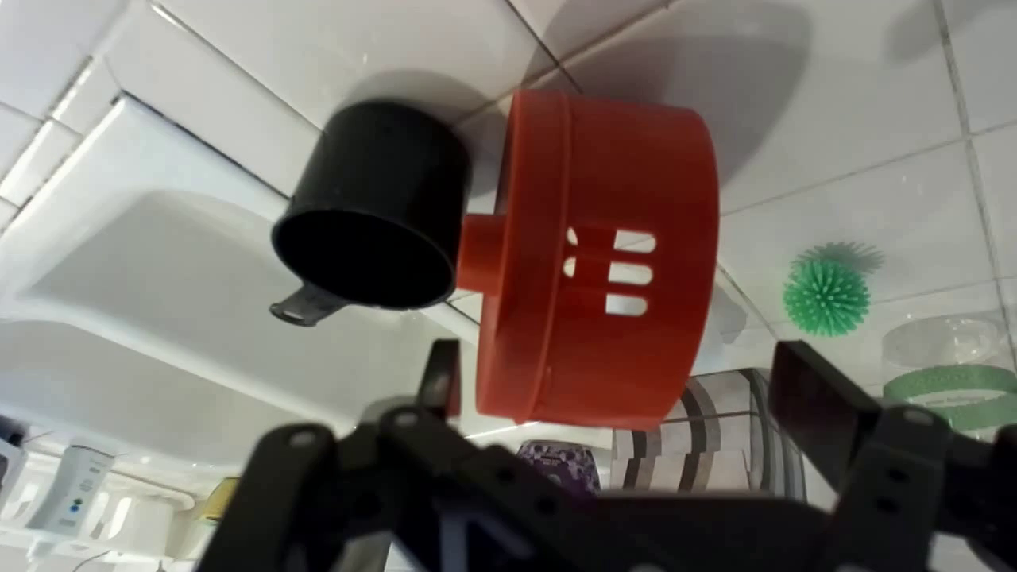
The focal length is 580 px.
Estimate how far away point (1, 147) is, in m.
0.31
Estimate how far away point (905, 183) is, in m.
0.25
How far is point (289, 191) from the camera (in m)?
0.31
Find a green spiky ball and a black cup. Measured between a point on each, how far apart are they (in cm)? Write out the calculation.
Green spiky ball: pixel (824, 288), depth ≈ 28.7 cm
Black cup: pixel (365, 233), depth ≈ 26.9 cm
Gap in the image plane ≈ 22.2 cm
Depth gap = 28.7 - 26.9 = 1.8 cm
Distance = sqrt(gap in the image plane^2 + depth gap^2) = sqrt(22.2^2 + 1.8^2) = 22.3 cm
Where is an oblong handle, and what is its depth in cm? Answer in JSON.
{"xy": [312, 304], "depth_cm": 28.7}
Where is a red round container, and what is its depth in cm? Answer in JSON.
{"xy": [609, 168], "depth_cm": 17.2}
